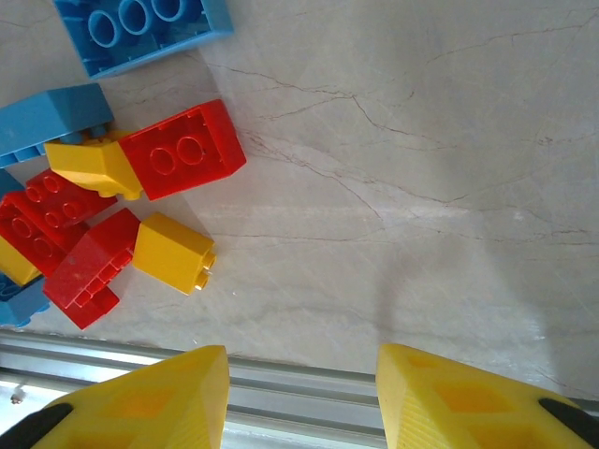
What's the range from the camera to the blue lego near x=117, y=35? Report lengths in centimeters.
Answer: 14.5 cm.
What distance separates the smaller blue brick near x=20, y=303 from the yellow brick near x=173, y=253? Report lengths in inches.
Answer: 5.1 in.
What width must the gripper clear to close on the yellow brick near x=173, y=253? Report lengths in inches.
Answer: 1.6 in.
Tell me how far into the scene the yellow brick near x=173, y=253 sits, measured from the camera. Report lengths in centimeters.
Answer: 19.8 cm.
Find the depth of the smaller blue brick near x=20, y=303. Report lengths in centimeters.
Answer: 24.2 cm.
